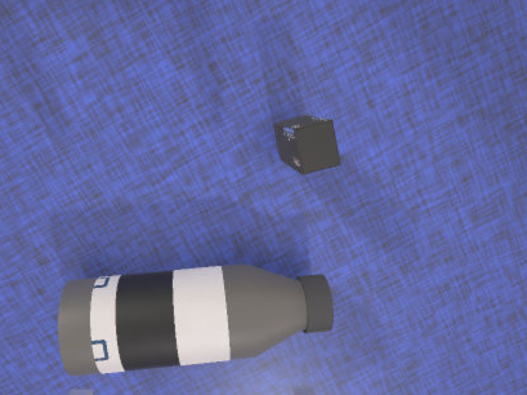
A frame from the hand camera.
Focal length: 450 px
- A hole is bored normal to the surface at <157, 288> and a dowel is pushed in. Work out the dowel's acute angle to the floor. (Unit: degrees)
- 26°
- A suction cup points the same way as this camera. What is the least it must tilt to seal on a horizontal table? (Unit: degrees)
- 15°
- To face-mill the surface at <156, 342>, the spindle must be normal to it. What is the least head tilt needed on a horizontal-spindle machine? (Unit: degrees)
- 90°
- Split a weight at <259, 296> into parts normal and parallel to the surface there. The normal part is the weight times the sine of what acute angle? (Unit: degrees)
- 43°
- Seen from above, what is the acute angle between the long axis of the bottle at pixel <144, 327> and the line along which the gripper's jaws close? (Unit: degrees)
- 4°
